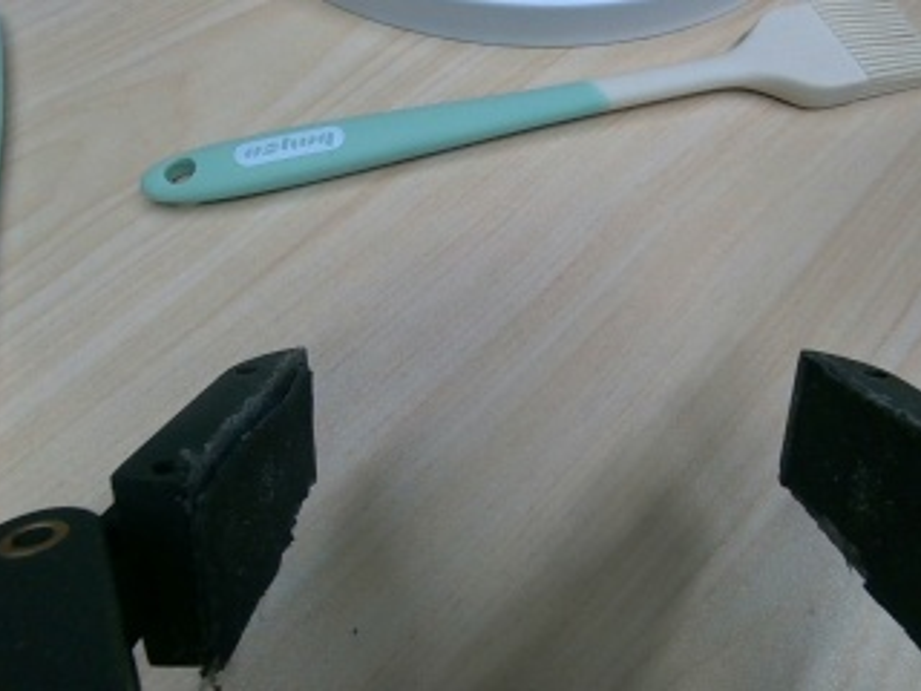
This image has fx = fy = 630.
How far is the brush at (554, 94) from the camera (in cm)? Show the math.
Real size ≈ 18.9 cm
Opposite edges: (194, 150), (919, 38)
Size in the image = sqrt((919 - 194)^2 + (150 - 38)^2) = 734 px
Distance from the camera = focal length * real size / size in the image = 630 * 18.9 / 734 = 16.2 cm
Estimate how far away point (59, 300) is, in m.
0.130
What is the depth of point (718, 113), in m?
0.159
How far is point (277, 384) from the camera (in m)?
0.081
